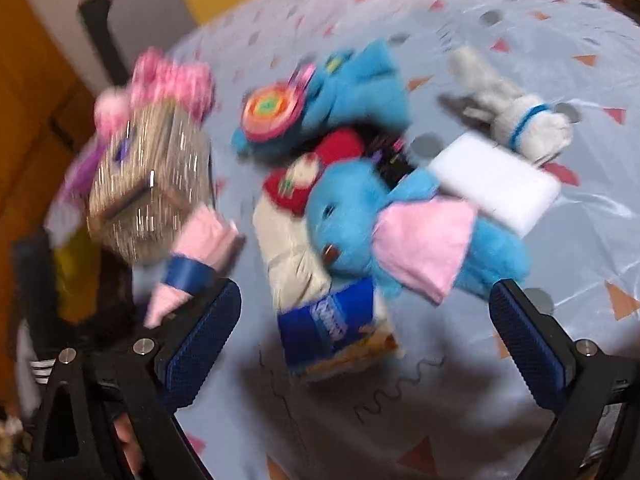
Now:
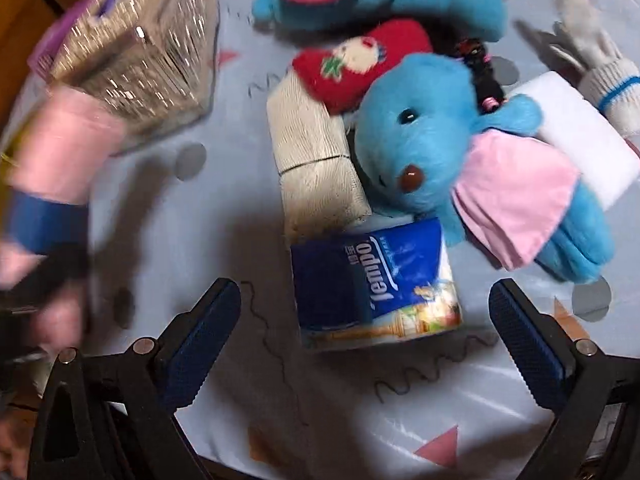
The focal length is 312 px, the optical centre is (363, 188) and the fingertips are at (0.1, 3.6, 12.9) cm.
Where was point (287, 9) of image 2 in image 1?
[253, 144]
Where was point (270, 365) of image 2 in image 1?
[277, 403]
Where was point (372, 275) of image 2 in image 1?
[329, 325]
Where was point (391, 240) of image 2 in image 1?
[339, 297]
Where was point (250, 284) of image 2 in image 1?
[258, 346]
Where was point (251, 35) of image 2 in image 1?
[236, 163]
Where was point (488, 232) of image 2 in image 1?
[410, 277]
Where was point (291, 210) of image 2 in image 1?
[276, 290]
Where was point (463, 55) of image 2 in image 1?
[379, 148]
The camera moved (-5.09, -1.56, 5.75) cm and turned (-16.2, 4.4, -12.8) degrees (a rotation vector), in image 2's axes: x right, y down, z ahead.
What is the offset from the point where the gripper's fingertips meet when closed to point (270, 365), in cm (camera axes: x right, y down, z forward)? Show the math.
Same point in image 1: (277, 403)
Lens distortion: too large to triangulate
Depth by eye ≈ 14.4 cm
Right of the camera ≈ -5.1 cm
Down from the camera ≈ 9.6 cm
From the fingertips = (right, down, depth) − fingertips = (-5.1, 9.6, 14.4) − (0.1, 3.6, 12.9) = (-5.2, 6.0, 1.5) cm
Between the fingers? no
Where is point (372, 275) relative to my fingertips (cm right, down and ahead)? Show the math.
Same point in image 1: (329, 325)
Lens distortion: too large to triangulate
Depth by eye ≈ 13.2 cm
Right of the camera = (x − centre x) × depth / focal length = (372 − 363) × 13.2 / 312 = 0.4 cm
Down from the camera = (y − centre y) × depth / focal length = (275 − 188) × 13.2 / 312 = 3.7 cm
From the fingertips = (right, down, depth) − fingertips = (0.4, 3.7, 13.2) − (0.1, 3.6, 12.9) = (0.3, 0.1, 0.3) cm
Between the fingers? yes
